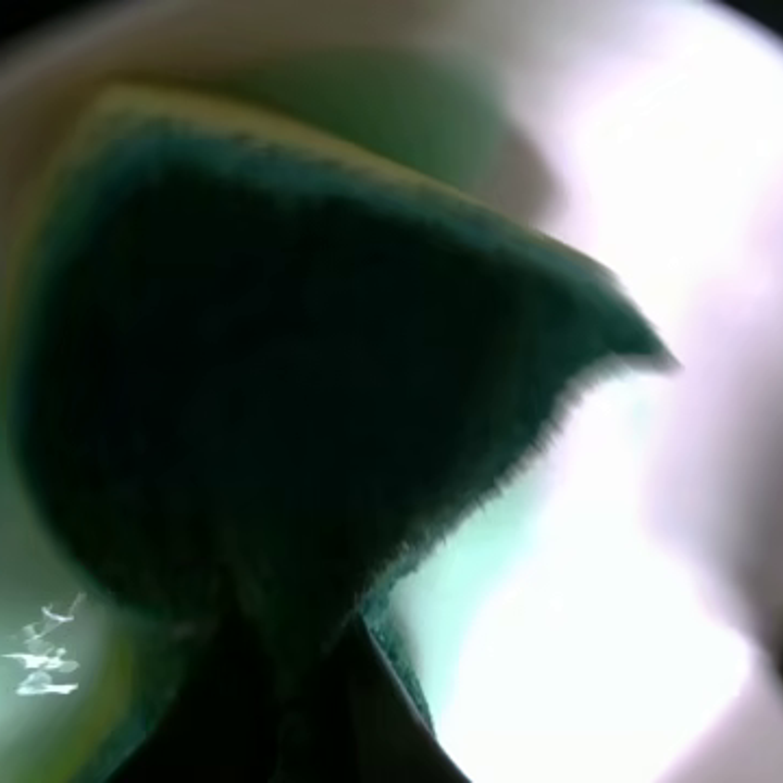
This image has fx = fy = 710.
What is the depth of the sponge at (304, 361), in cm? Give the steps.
Physical size ~ 6.9 cm
Endpoints: (163, 620), (408, 172)
Apparent size = sqrt((408 - 163)**2 + (620 - 172)**2) = 511 px
Distance from the camera = focal length * physical size / apparent size = 710 * 6.9 / 511 = 9.6 cm
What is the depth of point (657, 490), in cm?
12.3
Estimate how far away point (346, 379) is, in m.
0.097
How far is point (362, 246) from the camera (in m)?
0.093
